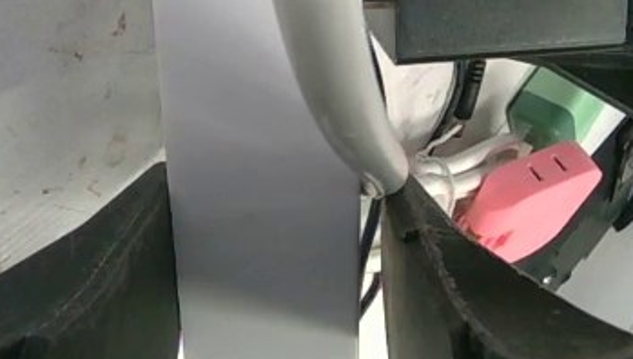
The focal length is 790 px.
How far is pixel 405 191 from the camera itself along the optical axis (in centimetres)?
12.5

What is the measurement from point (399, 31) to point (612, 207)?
1.655 ft

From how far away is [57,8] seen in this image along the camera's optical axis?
15.7 centimetres

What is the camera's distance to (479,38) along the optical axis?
0.136 m

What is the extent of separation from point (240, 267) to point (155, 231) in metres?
0.022

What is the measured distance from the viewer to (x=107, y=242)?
0.104m

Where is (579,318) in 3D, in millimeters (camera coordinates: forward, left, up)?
(80, -26, -14)

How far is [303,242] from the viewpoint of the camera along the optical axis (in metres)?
0.128

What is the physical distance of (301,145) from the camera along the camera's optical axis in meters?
0.121

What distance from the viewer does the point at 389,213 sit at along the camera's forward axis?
121 mm

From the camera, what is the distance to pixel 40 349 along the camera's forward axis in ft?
0.225

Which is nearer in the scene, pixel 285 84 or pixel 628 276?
pixel 285 84

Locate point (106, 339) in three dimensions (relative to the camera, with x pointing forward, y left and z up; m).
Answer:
(0.087, 0.023, -0.017)

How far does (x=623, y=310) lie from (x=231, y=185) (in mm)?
862

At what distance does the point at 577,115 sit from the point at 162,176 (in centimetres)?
26.3

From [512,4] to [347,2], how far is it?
0.157 ft

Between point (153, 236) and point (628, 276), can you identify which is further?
point (628, 276)

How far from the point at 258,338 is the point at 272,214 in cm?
2.4

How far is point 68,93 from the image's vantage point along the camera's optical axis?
170 mm

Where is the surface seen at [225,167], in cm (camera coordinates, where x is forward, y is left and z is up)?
(12.1, 1.4, 0.2)
